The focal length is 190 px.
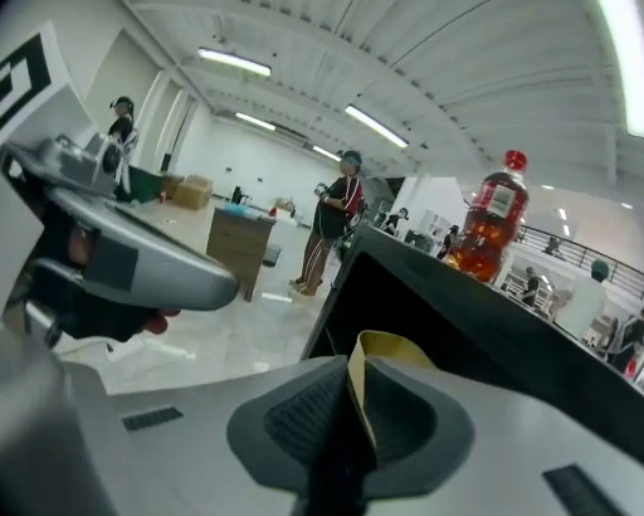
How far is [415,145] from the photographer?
3.034m

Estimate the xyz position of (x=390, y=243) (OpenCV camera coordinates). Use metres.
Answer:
(0.077, -0.017, 0.204)

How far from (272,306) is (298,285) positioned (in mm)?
458

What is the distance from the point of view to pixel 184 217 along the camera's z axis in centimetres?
326.7

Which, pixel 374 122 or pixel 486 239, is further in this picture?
pixel 374 122

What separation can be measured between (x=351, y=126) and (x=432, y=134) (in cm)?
164.2

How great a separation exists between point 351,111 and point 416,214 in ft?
9.443

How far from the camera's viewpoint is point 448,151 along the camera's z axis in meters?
2.601

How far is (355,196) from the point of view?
1794 millimetres

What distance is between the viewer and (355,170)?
1.760 metres

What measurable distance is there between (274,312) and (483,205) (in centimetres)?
175.8

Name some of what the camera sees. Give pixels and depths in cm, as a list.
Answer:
- red drink bottle [492, 220]: 14.6 cm

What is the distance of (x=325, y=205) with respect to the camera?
188.6 centimetres

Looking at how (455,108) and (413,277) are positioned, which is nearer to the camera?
(413,277)

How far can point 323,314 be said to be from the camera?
0.314m

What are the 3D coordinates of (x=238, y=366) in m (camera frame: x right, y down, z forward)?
(-0.546, 0.677, 1.077)

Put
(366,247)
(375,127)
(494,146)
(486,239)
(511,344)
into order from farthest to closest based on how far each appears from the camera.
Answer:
(375,127)
(494,146)
(366,247)
(486,239)
(511,344)

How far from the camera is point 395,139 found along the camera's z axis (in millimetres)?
2582
